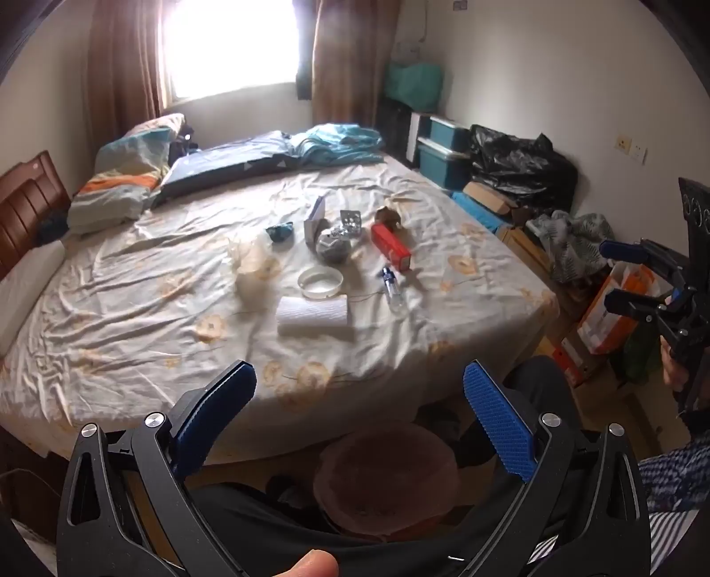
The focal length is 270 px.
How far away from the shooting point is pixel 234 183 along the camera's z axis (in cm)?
102.2

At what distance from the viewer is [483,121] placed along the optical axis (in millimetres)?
1437

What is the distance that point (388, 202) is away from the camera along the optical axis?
84.5 cm

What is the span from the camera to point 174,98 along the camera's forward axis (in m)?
1.556

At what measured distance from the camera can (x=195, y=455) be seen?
0.068 meters

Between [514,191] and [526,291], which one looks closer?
[526,291]

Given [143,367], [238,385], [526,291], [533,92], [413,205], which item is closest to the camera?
[238,385]

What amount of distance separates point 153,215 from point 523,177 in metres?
1.804

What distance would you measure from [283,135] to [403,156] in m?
1.123

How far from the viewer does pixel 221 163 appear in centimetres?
101.8

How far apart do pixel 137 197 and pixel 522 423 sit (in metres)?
1.368

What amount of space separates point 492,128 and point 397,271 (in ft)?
4.972

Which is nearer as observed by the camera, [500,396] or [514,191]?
[500,396]

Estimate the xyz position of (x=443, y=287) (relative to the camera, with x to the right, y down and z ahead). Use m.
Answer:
(0.195, -0.005, 0.564)

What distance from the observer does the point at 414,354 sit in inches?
17.61

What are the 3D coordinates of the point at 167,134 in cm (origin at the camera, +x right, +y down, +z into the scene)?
(-107.9, -90.8, 113.1)

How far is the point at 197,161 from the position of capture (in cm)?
107.4

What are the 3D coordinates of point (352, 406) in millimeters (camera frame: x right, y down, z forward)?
(-1, 201, 443)

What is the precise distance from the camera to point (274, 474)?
0.724 meters

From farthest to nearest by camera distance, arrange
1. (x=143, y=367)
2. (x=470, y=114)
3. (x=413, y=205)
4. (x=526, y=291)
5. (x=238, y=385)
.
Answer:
(x=470, y=114) > (x=413, y=205) > (x=526, y=291) > (x=143, y=367) > (x=238, y=385)

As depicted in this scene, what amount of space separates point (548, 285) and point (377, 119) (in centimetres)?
198.3

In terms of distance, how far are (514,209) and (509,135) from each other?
46.8cm

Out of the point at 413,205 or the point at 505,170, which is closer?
the point at 413,205
